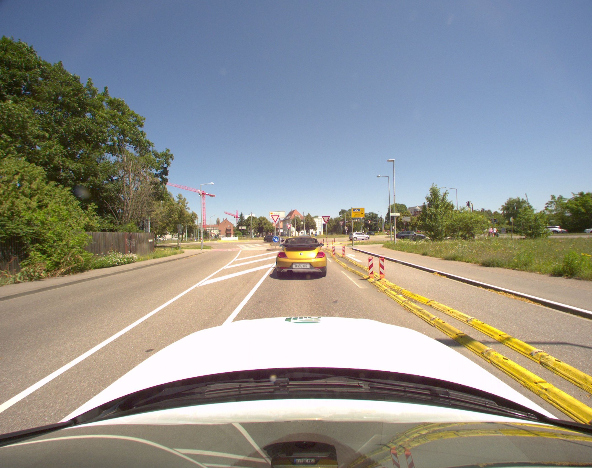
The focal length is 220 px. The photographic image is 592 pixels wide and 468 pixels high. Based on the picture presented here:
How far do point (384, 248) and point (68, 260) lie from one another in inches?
789

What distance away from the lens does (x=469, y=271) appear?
779cm

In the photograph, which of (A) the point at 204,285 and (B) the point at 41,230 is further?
(B) the point at 41,230

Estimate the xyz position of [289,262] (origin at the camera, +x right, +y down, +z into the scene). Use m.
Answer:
(-0.35, 0.98, 7.25)

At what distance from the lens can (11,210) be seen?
1012cm

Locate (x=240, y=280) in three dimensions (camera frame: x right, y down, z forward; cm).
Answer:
(-201, 159, 747)

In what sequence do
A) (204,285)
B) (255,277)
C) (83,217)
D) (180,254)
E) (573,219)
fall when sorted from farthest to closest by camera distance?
(573,219) > (180,254) > (83,217) > (255,277) > (204,285)

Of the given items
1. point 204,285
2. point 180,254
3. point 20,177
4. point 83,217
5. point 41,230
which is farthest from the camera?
point 180,254

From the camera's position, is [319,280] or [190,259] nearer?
[319,280]

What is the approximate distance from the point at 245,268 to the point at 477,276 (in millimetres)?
8702

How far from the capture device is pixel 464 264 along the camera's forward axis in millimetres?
9185

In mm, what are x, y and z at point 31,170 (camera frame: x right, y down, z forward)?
(-13760, -3158, 11345)

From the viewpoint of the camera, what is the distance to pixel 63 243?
9.85 metres

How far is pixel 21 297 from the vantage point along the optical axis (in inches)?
264

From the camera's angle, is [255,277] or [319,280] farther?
[255,277]

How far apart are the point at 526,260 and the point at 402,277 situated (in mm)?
4374

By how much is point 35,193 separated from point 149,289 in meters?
11.1

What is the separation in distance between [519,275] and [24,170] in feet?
69.4

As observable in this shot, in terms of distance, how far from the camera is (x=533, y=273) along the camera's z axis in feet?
22.4

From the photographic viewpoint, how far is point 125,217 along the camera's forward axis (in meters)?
16.9

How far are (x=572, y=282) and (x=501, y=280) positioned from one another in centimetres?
137

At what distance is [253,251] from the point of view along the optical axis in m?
22.1

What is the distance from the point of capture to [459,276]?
279 inches
